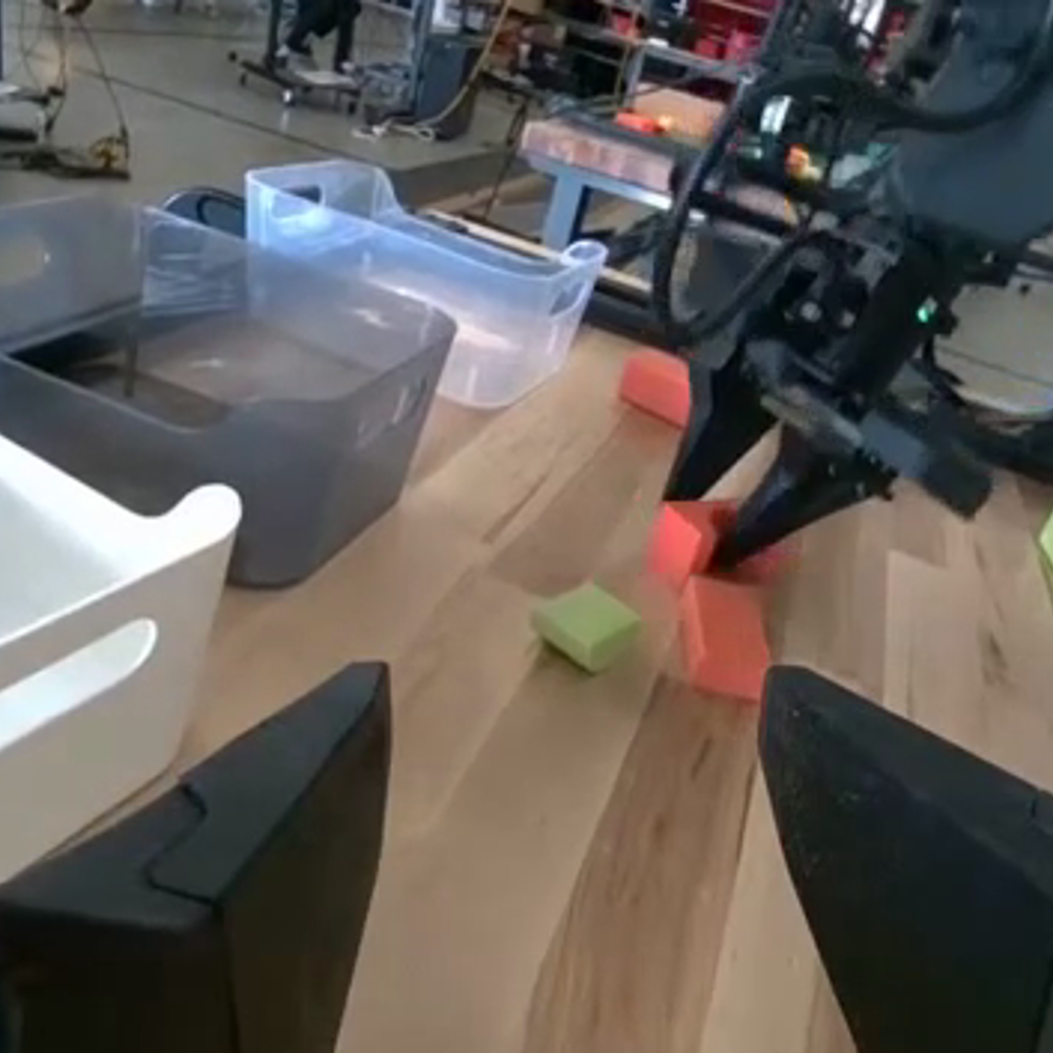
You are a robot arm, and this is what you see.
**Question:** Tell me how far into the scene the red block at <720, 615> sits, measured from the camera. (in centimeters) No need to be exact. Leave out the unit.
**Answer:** 40

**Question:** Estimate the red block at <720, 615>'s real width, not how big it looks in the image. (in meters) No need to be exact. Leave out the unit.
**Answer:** 0.03

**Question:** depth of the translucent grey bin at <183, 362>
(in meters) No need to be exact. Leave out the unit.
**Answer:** 0.51

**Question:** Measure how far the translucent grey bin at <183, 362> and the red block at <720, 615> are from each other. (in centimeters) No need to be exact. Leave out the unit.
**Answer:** 31

